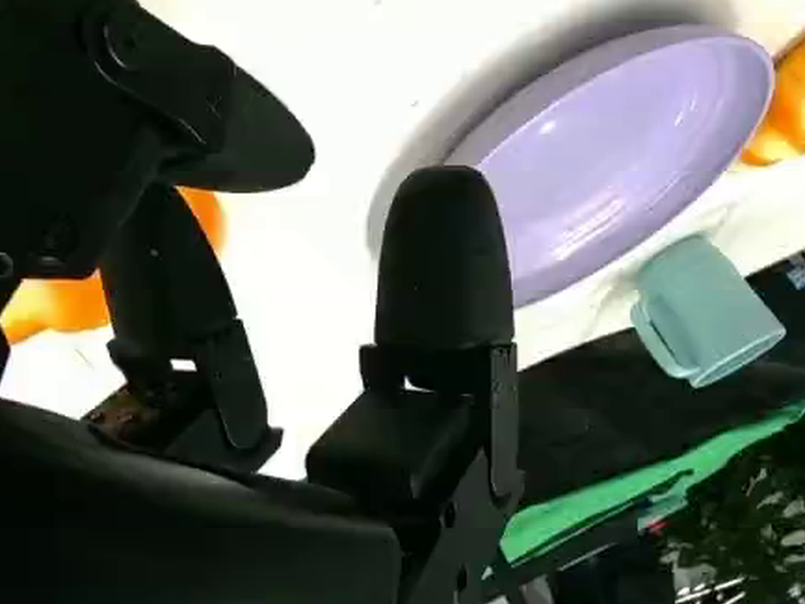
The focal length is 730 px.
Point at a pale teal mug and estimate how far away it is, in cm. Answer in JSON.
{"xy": [701, 320], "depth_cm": 53.1}
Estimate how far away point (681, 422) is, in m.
1.02
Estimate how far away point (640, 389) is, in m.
1.02
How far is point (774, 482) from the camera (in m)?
4.17
